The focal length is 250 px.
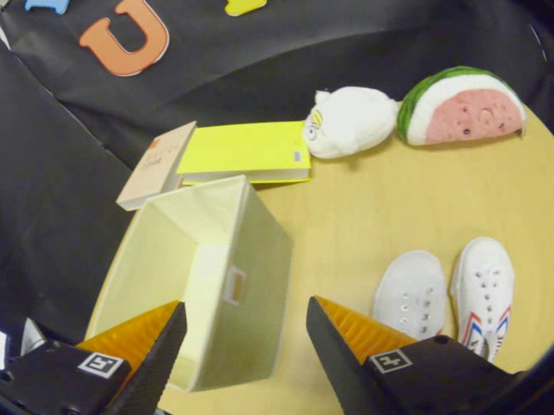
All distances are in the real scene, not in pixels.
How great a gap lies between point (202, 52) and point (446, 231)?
2.310ft

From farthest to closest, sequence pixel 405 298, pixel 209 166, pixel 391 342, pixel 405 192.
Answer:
pixel 209 166 > pixel 405 192 > pixel 405 298 > pixel 391 342

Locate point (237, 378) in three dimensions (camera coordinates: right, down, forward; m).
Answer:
(-0.033, 0.207, 0.195)

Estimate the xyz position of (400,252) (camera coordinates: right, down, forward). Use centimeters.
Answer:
(17.5, 7.2, 31.1)

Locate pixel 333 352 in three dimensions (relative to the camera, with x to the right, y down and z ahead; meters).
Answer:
(0.029, 0.077, 0.093)

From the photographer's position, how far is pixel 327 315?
12.0 centimetres

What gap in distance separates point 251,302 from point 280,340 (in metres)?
0.111

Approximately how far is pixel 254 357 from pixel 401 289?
19.3 cm

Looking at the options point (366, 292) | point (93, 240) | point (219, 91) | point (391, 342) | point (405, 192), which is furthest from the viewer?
point (93, 240)

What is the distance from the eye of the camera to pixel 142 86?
1.920 feet

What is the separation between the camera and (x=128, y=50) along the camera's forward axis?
0.465 metres

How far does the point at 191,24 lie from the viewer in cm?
42.4

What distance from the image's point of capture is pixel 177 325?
0.375 feet

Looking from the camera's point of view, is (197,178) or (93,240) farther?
(93,240)

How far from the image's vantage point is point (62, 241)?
65.4cm

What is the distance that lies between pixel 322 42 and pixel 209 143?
418mm

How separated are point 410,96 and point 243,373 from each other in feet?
1.794

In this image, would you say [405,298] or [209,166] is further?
[209,166]

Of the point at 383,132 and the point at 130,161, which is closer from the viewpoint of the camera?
the point at 383,132

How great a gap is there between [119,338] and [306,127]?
0.477 metres

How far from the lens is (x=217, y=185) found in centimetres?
31.0

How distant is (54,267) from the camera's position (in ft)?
2.034

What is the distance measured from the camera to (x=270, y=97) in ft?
2.082
